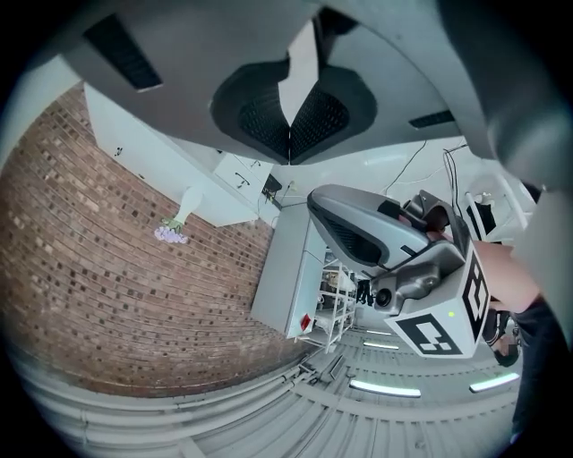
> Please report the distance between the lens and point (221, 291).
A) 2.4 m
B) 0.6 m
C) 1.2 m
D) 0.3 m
C
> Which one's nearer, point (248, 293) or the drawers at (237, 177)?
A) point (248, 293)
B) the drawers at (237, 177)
B
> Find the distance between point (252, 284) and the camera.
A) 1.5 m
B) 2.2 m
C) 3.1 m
A
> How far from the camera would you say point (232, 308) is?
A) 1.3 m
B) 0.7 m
A
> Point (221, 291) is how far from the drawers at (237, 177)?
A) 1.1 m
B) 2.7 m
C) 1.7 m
A
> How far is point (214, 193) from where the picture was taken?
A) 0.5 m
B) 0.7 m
B
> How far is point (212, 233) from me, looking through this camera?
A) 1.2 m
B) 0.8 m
A
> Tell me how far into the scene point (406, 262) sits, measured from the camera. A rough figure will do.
0.1 m.
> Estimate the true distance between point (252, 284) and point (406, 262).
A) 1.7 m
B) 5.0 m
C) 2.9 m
A
